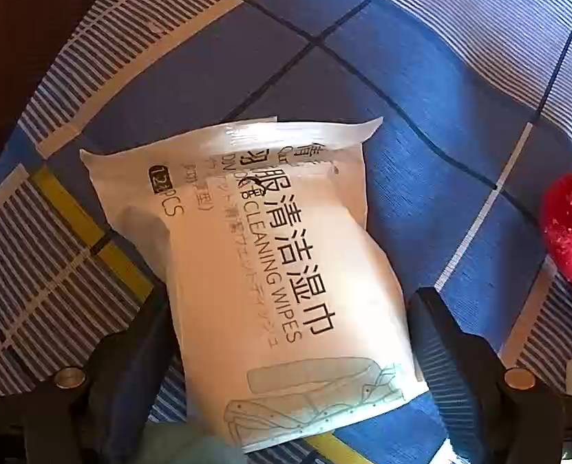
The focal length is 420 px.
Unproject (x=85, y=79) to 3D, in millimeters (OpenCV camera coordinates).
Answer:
(-76, -56, 139)

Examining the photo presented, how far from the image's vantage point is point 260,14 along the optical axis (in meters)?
0.158

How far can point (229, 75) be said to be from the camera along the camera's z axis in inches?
5.78

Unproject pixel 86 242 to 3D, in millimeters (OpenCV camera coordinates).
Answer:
(-62, 5, 122)

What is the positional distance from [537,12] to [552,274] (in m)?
0.151

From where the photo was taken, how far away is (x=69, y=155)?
0.426ft

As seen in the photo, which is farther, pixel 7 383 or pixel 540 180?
pixel 540 180

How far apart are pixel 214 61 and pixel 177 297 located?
9.2cm

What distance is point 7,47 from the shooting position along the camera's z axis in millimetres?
110

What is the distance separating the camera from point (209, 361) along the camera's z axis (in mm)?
99

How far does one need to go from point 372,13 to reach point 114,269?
0.486 feet

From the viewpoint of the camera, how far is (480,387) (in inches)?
2.95

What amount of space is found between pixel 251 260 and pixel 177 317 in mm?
23

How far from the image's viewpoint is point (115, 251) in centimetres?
12.2

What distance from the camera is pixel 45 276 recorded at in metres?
0.117

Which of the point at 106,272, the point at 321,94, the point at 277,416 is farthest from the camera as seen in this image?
the point at 321,94

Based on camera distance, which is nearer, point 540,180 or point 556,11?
point 540,180

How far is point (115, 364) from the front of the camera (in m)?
0.081

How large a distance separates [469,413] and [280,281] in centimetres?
5.5

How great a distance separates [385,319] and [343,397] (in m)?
0.023

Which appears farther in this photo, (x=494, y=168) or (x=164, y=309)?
(x=494, y=168)

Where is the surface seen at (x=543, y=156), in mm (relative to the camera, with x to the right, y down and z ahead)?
(111, -30, 156)

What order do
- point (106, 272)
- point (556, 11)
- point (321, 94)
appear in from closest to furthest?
point (106, 272) < point (321, 94) < point (556, 11)
